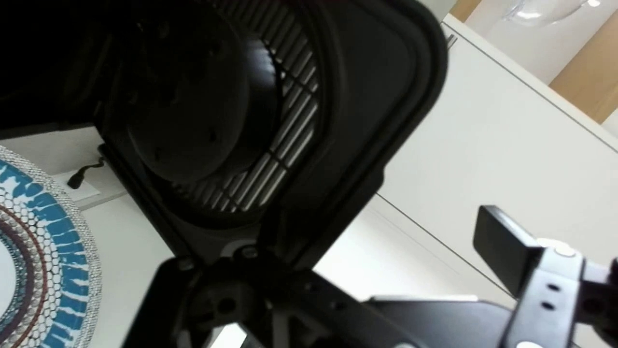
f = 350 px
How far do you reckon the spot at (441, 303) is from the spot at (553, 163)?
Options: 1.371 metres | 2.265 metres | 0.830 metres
0.830 metres
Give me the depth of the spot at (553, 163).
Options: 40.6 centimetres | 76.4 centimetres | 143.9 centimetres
76.4 centimetres
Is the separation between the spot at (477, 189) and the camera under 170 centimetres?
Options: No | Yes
Yes
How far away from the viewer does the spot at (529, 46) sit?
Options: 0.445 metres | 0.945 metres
0.945 metres
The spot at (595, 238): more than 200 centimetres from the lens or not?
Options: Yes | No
No
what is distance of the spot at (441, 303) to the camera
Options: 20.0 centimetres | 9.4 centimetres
9.4 centimetres
